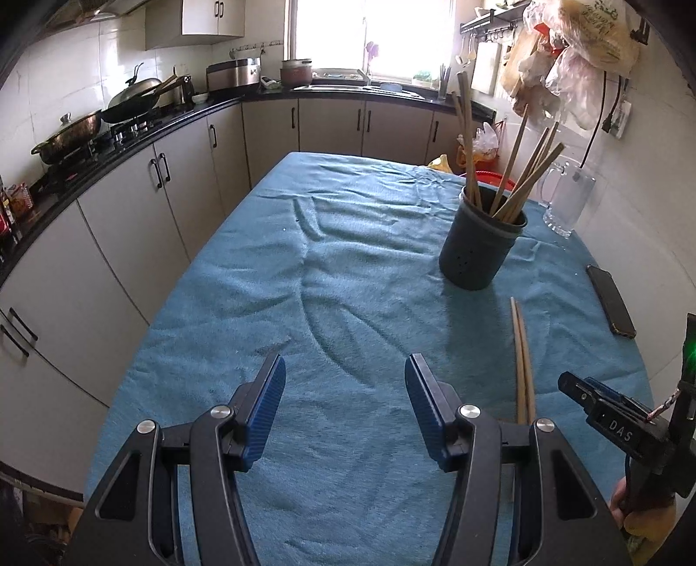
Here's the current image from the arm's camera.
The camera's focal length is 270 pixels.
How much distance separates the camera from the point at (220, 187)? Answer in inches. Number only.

50.0

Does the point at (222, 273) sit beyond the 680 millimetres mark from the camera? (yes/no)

No

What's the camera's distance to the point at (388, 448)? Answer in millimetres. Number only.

174

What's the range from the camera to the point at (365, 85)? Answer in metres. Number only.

1.378

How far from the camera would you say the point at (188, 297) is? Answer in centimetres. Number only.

25.2

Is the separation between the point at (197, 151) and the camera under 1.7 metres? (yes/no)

Yes

